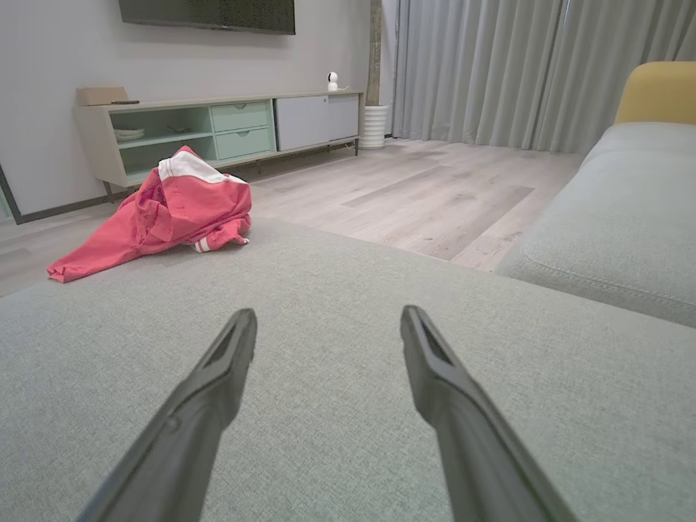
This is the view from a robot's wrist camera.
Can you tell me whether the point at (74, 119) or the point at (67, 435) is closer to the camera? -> The point at (67, 435)
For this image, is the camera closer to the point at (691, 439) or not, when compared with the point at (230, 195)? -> Yes
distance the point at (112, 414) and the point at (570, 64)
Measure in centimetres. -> 385.0 cm
